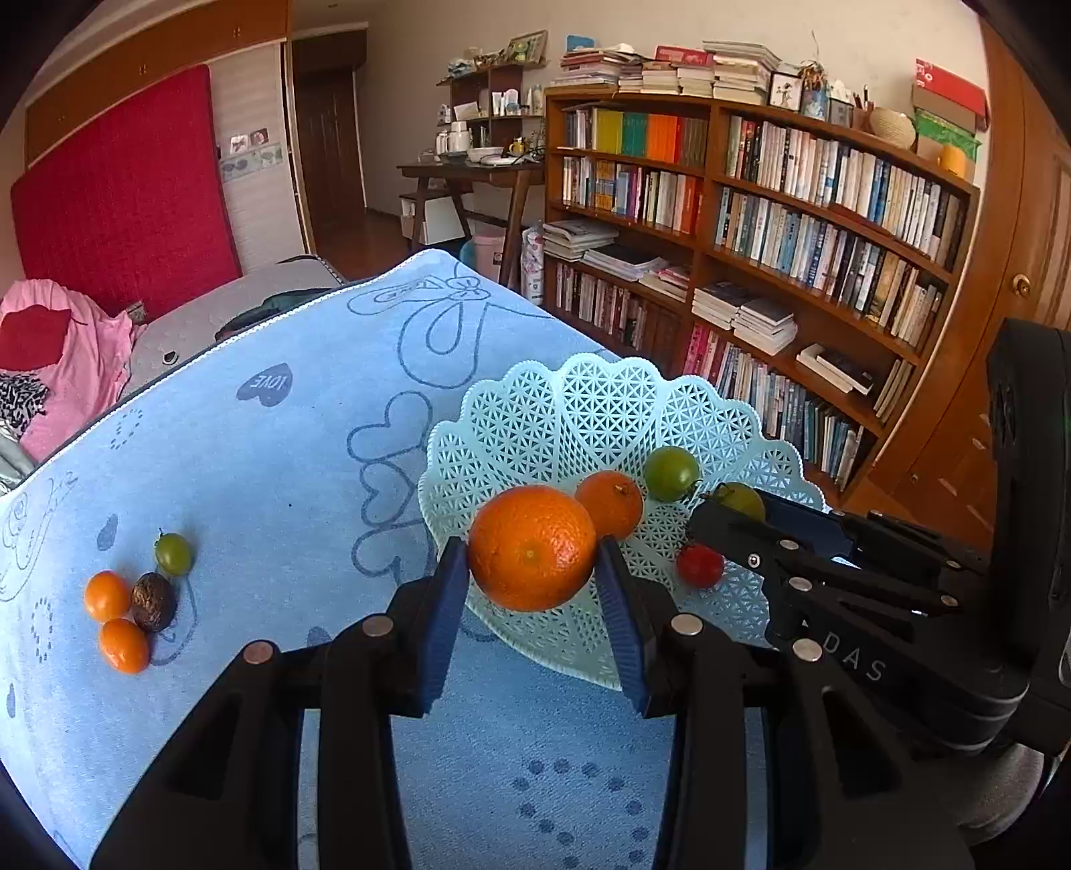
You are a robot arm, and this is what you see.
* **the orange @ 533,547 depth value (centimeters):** 11
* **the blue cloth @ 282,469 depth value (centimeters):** 27
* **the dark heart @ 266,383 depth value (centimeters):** 34
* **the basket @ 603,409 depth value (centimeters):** 28
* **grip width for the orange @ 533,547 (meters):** 0.04
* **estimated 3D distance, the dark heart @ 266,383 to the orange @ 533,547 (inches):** 14
